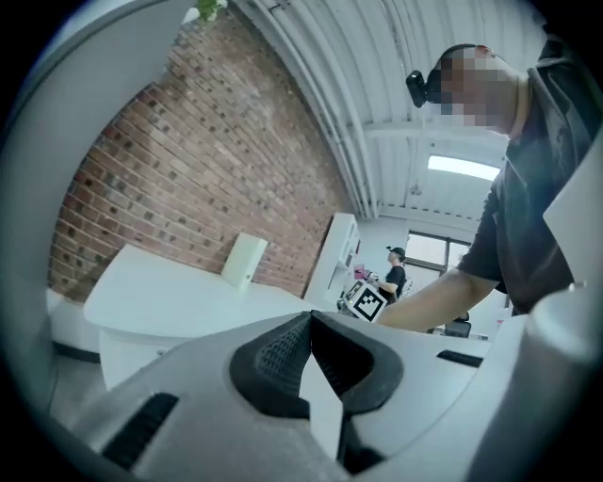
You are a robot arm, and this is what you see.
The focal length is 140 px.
Check: the spot at (430, 185) nearer than 5 ft to camera?
A) Yes
B) No
B
Tell me how far into the scene the spot at (382, 196) sits, measured from the camera.
A) 16 ft
B) 9 ft
B
If I'm looking through this camera, how far away is the spot at (293, 234)?
A) 3 ft
B) 5 ft
B
What depth would a depth sensor at the camera report for the spot at (290, 109)?
A) 2 ft
B) 3 ft
B
In three-dimensional space, how far apart are the spot at (415, 171) and the spot at (293, 234)?
A) 21 ft
B) 12 ft
C) 7 ft
D) 35 ft
C
Need the farther of the spot at (415, 171) and the spot at (288, 116) from the camera.
A) the spot at (415, 171)
B) the spot at (288, 116)
A
the depth at the spot at (363, 199)?
A) 8 ft
B) 1 ft
C) 4 ft
D) 2 ft
A
